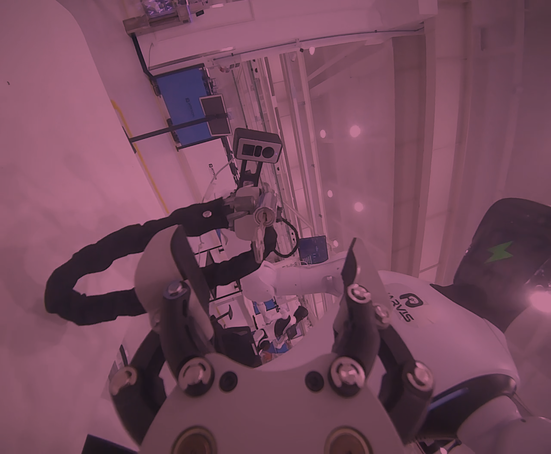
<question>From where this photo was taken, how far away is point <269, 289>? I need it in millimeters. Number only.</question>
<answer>606</answer>
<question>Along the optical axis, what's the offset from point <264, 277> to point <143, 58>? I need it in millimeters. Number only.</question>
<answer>2732</answer>
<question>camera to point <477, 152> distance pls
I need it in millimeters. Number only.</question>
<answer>3469</answer>
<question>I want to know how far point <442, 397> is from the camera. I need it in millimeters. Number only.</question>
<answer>255</answer>
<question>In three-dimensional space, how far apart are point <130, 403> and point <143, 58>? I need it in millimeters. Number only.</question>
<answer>5052</answer>
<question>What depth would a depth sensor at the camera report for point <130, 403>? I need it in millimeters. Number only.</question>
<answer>63</answer>
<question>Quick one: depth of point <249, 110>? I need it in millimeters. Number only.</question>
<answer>5257</answer>
